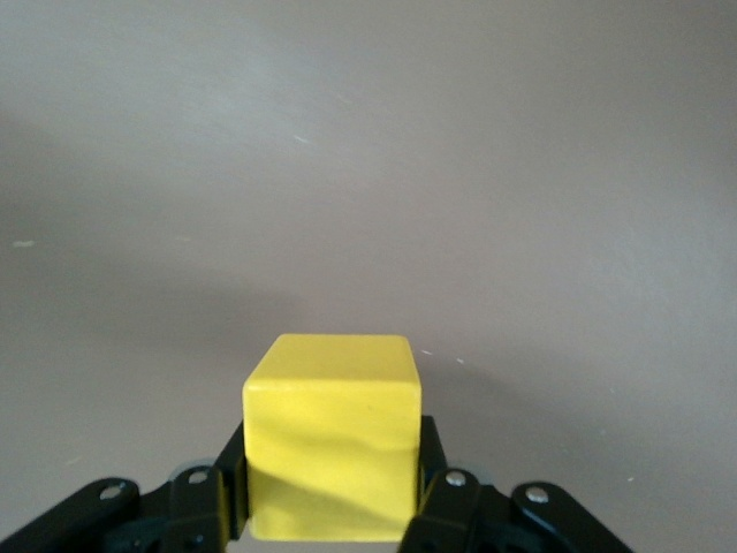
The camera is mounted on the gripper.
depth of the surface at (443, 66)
Looks like 25.5 cm.
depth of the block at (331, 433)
Looks like 12.4 cm.
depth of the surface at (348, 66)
Looks like 25.8 cm.
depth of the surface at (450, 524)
Looks like 9.3 cm.
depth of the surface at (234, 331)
Looks like 27.9 cm.
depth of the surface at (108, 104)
Looks like 26.8 cm.
